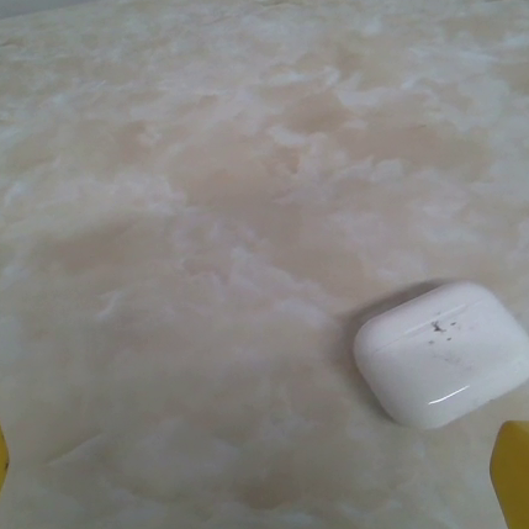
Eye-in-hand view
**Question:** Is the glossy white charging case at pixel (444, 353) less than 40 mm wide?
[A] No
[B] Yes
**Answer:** [A]

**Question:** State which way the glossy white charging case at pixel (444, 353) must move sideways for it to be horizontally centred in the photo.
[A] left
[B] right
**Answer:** [A]

